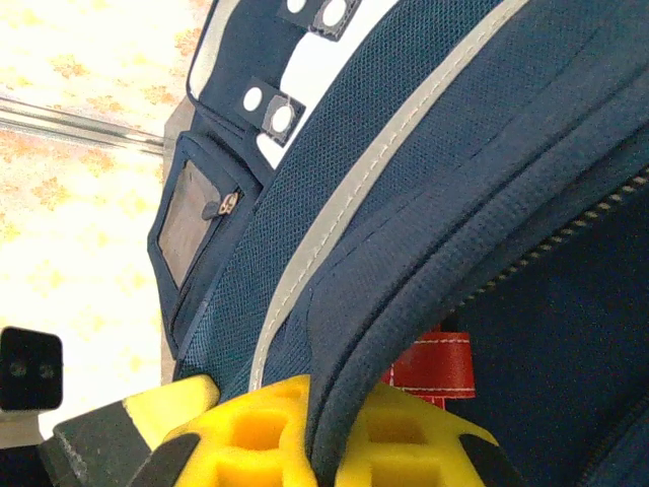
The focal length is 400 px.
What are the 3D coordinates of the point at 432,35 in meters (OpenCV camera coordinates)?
(0.036, -0.070, 0.135)

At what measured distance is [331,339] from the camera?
0.223ft

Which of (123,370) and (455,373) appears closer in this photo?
(455,373)

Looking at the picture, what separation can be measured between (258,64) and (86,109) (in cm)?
55.7

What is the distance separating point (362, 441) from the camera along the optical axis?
6.2cm

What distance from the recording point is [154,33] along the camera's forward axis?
0.514 metres

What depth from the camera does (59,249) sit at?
63.9cm

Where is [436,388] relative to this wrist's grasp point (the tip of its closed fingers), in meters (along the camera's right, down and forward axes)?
(0.027, 0.002, 0.006)

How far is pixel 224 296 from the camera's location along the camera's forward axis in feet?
0.611

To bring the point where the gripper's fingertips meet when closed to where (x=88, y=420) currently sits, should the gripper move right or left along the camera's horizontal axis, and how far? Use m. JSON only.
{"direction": "left", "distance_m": 0.108}

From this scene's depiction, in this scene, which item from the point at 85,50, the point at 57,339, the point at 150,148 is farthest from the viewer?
the point at 150,148

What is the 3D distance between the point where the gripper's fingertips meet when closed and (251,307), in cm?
9.4

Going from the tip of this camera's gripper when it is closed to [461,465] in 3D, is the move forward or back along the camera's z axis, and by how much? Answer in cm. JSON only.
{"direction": "back", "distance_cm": 3.8}

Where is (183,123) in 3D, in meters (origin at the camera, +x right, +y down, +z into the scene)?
(-0.235, -0.189, 0.638)

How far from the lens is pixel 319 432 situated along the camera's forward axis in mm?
63

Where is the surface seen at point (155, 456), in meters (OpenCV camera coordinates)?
(-0.025, 0.032, 0.058)

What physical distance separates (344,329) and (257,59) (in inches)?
9.09

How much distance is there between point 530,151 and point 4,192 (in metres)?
0.769

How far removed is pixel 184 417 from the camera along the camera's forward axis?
180 millimetres

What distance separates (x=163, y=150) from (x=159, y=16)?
10.81 inches

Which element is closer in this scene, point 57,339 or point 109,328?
point 57,339

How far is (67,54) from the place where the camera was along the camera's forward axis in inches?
21.08

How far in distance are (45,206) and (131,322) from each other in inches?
9.24

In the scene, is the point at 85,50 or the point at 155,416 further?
the point at 85,50

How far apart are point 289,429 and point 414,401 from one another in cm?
2.4

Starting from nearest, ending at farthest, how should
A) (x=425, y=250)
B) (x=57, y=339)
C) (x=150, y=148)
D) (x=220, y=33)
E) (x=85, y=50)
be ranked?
(x=425, y=250) < (x=57, y=339) < (x=220, y=33) < (x=85, y=50) < (x=150, y=148)

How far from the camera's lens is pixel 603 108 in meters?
0.050
